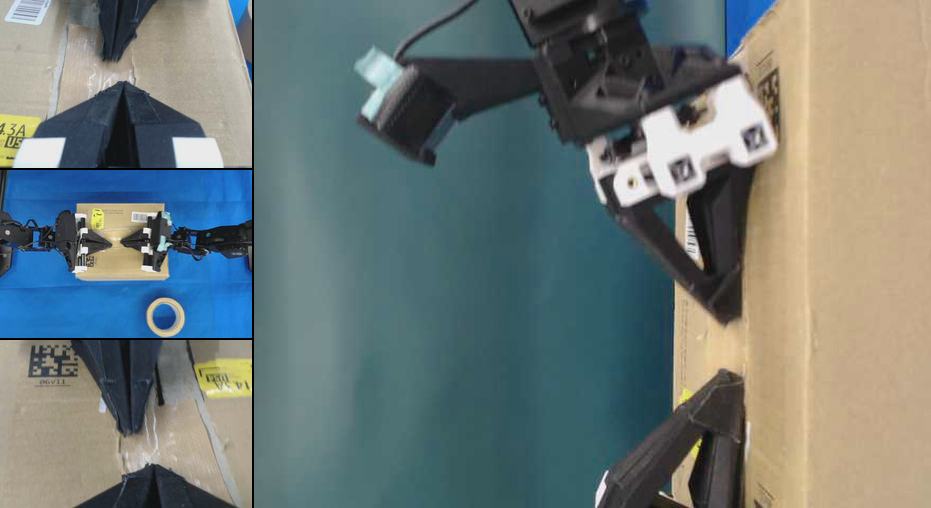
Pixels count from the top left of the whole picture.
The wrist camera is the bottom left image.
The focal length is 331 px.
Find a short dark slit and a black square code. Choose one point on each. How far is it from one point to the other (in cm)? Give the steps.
Short dark slit: at (160, 390), depth ≈ 19.9 cm
Black square code: at (50, 361), depth ≈ 21.2 cm
Gap across the image ≈ 7.3 cm
Depth gap = 21.2 - 19.9 = 1.3 cm
Distance = √(gap across the image² + depth gap²) = √(7.3² + 1.3²) = 7.4 cm
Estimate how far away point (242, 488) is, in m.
0.17
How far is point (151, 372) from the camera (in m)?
0.16
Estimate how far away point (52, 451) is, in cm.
17.9
